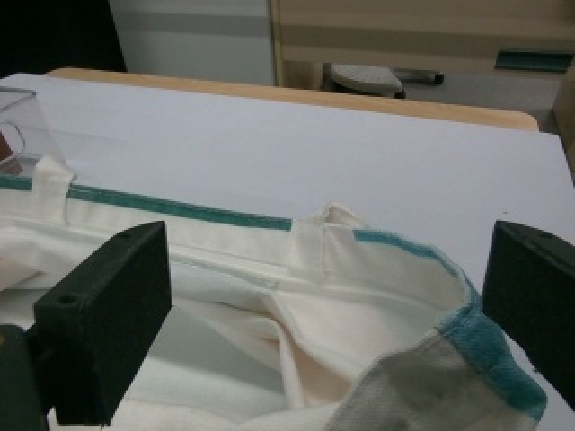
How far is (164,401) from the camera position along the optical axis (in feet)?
0.653

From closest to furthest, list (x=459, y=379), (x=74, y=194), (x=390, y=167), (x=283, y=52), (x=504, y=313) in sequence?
(x=504, y=313) < (x=459, y=379) < (x=74, y=194) < (x=390, y=167) < (x=283, y=52)

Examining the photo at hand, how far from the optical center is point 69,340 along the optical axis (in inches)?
2.50

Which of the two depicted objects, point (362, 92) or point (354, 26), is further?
point (362, 92)

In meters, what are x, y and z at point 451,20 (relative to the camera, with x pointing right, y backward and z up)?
(0.525, -1.232, 0.623)

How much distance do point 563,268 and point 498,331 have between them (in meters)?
0.043

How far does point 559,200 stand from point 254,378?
0.915 feet

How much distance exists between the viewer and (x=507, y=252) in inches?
3.44

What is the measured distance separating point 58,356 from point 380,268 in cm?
13.2

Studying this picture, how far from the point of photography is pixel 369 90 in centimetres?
181.4

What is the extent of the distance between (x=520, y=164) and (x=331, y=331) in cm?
28.3

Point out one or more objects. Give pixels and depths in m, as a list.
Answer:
- white tote bag (227, 270): 0.208 m

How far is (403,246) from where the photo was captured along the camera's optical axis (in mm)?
157

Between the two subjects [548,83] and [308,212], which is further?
[548,83]

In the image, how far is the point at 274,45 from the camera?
149.2cm

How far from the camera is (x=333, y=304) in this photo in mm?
184

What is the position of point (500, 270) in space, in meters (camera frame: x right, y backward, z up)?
(0.050, -0.090, -0.013)

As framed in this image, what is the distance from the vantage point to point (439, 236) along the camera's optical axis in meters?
0.288
